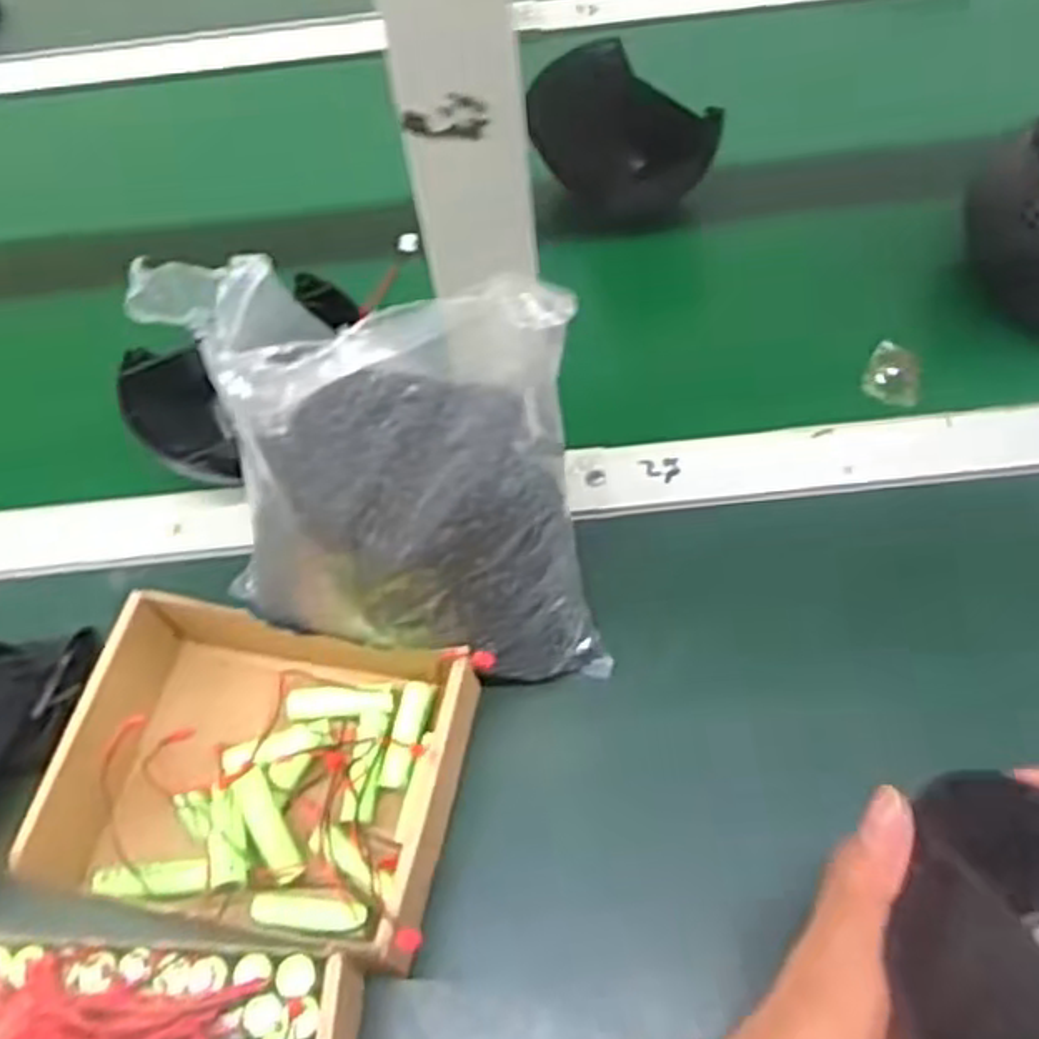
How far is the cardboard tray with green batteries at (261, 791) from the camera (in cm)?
44.3
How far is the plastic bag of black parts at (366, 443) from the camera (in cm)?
42.2
